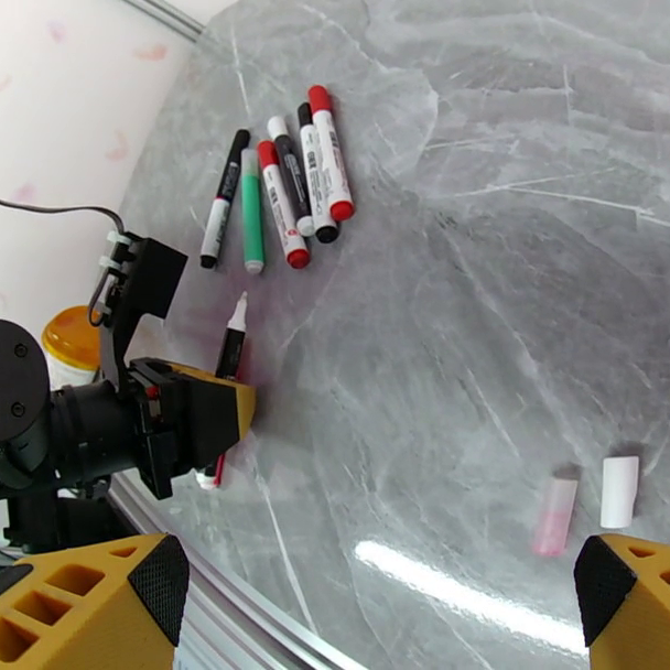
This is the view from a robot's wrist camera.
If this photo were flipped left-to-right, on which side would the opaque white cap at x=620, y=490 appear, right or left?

left

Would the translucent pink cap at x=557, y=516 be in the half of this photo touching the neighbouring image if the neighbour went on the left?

no

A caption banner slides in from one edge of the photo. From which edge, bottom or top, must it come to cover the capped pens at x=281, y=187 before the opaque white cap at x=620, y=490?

top

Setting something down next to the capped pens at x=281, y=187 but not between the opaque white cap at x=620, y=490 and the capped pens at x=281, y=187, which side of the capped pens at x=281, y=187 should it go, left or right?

left

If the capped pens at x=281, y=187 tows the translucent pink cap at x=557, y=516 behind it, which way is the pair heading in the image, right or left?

left

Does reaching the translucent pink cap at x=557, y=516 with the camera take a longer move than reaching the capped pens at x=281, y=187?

no

